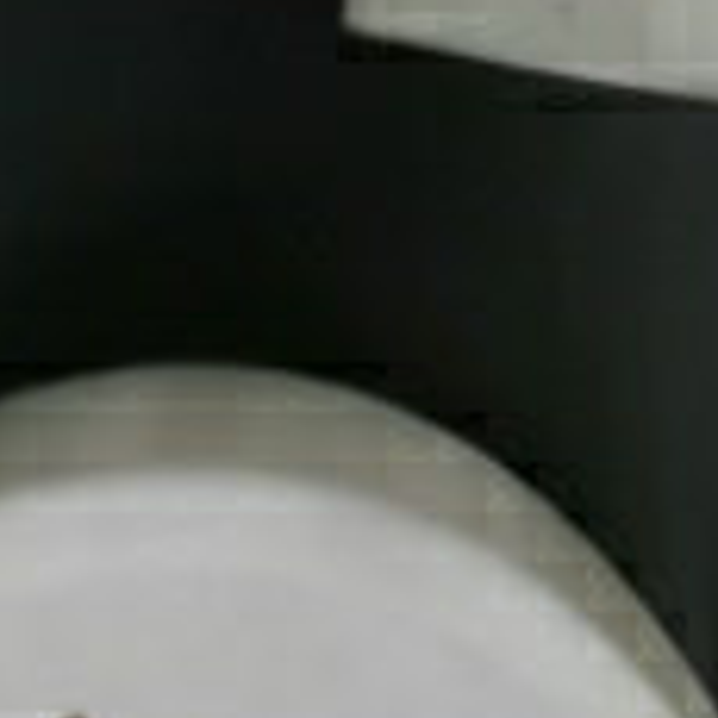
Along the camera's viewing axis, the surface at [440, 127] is 11.9 centimetres out.
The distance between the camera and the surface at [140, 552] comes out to 11.0 centimetres.
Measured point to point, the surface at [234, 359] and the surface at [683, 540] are 6.1 centimetres apart.
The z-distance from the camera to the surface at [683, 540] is 13.0 centimetres.
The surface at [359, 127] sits 11.8 centimetres from the camera.
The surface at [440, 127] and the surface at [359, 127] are 1.0 centimetres apart.
